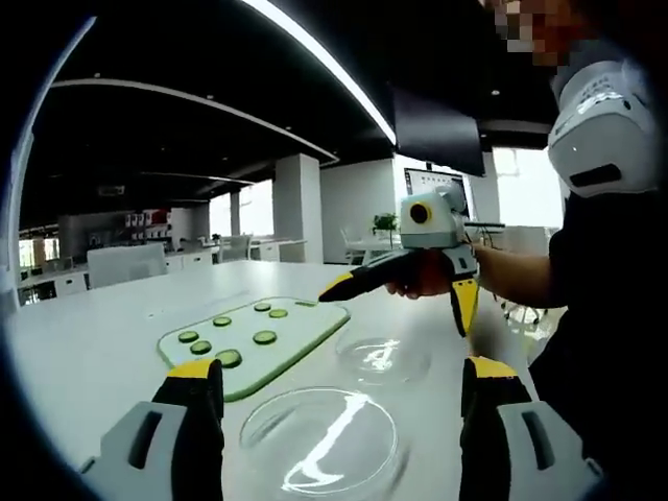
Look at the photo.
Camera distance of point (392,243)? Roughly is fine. 229 cm.
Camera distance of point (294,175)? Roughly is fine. 445 cm.
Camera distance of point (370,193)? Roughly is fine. 493 cm.
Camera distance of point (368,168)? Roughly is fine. 488 cm.
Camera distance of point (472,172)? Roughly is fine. 93 cm.
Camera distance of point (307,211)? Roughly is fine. 459 cm.
